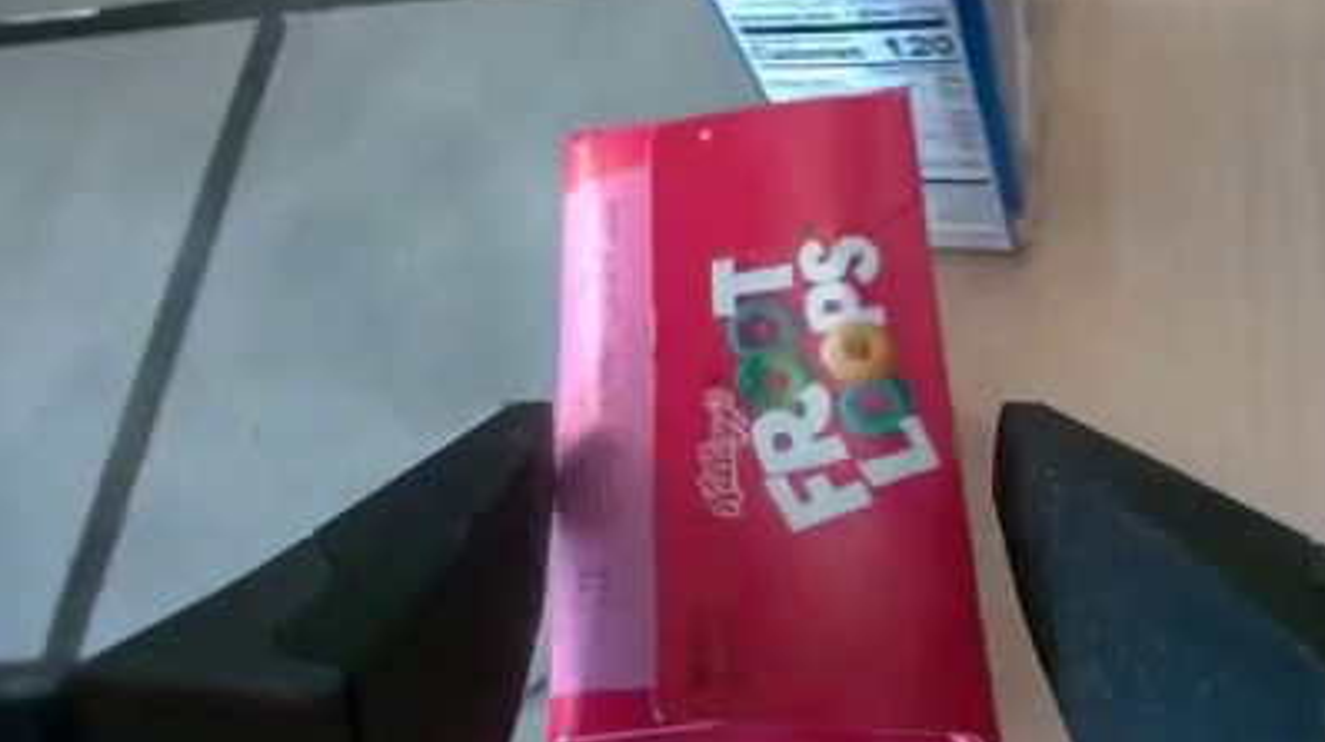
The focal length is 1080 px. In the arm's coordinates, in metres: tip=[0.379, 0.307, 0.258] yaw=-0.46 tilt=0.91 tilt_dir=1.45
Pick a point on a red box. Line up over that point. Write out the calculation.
Red box: pixel (770, 457)
Going straight down, the gripper lands at: (792, 457)
Offset right in the image: about 0.001 m
Offset up in the image: about -0.003 m
Image right, in the arm's axes = (cos(yaw), sin(yaw)) = (cos(-0.46), sin(-0.46)) = (0.896, -0.444)
Image up, in the arm's axes = (-sin(yaw), cos(yaw)) = (0.444, 0.896)
Move = offset right * image right + offset up * image up = 0.001 * (0.896, -0.444) + (-0.003) * (0.444, 0.896) = (0.000, -0.003) m
Target = tip + move = (0.379, 0.307) + (0.000, -0.003) = (0.379, 0.304) m
Distance to move = sqrt(0.000^2 + (-0.003)^2) = 0.003 m
Already lined up (within 0.02 m)? 0.003 < 0.02, so yes
